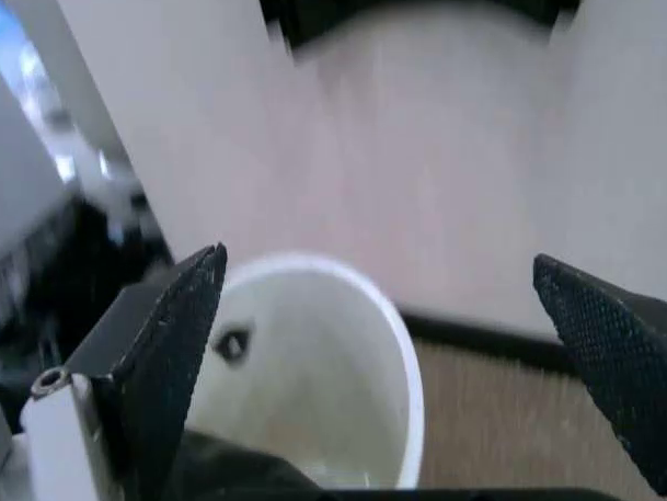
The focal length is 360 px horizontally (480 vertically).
Q1. So how far is the bin located at (x=313, y=357) from point (x=187, y=237)?
A1. ~17.5 in

Q2. Estimate the camera's range to the bin located at (x=313, y=357).
A2. ~15.9 in

Q3. Find the depth of point (x=187, y=237).
A3. ~28.8 in

Q4. depth check: point (x=149, y=83) vs point (x=433, y=476), which is farther
A4. point (x=149, y=83)

Q5. At what distance from the camera does point (x=188, y=206) appear?
A5. ~26.9 in

Q6. In this picture, how far from the camera is point (x=528, y=129)?
A6. ~15.3 in

Q7. Give me the depth of point (x=502, y=274).
A7. ~19.3 in

Q8. Next, the distance between point (x=528, y=129) and point (x=188, y=206).
A8. ~22.8 in

